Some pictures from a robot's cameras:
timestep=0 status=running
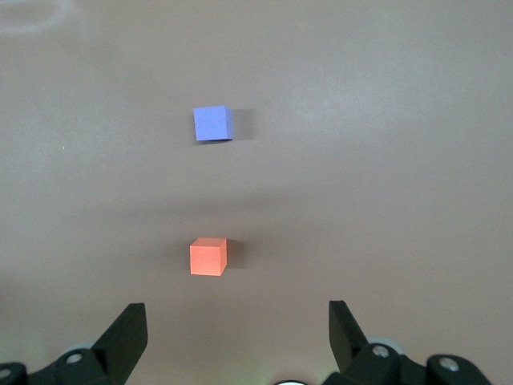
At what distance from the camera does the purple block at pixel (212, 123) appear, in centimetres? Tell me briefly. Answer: Somewhere near 57.9 centimeters.
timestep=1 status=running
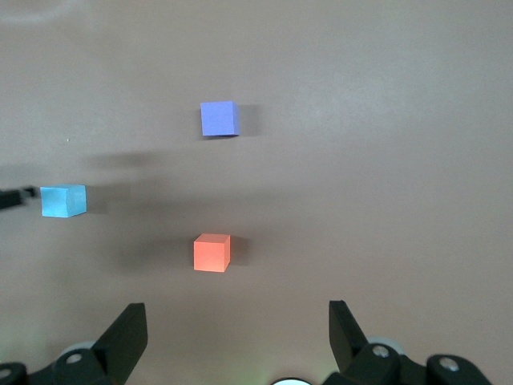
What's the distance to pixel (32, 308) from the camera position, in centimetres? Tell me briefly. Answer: 75.9 centimeters.
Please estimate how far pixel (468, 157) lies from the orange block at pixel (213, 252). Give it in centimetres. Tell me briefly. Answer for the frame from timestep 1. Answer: Looks like 52.5 centimeters.
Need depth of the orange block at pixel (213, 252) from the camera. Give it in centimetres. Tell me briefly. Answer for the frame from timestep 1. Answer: It's roughly 61.6 centimeters from the lens.
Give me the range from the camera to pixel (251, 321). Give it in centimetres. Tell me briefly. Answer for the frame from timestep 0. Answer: Roughly 69.4 centimeters from the viewpoint.
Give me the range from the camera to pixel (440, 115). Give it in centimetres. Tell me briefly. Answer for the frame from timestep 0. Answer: 58.1 centimeters from the camera.
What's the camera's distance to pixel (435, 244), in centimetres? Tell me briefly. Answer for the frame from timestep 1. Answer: 61.9 centimeters, roughly.
